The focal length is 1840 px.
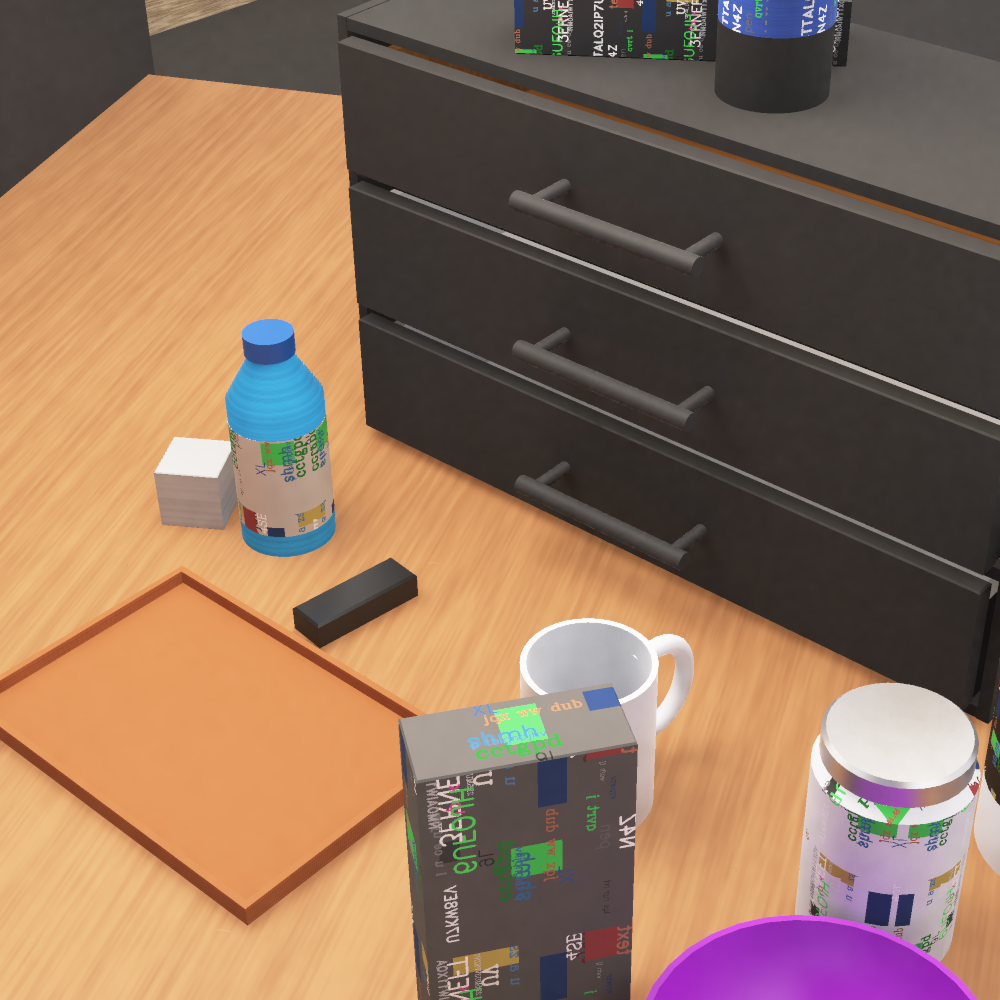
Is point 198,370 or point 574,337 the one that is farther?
point 198,370

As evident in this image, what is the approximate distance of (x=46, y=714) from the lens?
0.996 m

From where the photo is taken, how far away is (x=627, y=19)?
39.10 inches

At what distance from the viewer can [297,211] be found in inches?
58.79

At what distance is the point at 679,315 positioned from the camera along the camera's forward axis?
0.979 m

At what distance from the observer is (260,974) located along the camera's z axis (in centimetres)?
85.1

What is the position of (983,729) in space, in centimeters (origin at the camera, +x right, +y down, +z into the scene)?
(25.6, 12.2, 97.6)

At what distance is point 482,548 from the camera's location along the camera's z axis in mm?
1116

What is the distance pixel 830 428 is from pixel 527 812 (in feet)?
1.023

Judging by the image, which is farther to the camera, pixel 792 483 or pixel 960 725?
pixel 792 483

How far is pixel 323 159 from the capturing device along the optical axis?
5.162 feet

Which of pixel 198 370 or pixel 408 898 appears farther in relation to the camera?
pixel 198 370

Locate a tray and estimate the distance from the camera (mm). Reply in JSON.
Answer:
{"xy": [211, 738], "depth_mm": 978}

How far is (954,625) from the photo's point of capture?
0.948 meters

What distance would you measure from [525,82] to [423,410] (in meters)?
0.249

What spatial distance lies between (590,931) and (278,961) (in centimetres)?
16.6

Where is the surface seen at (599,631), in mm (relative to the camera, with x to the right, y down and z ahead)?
(50, 66, 918)

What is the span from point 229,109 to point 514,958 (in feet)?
3.521

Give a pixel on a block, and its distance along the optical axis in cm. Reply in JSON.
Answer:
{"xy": [355, 602], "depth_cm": 104.7}
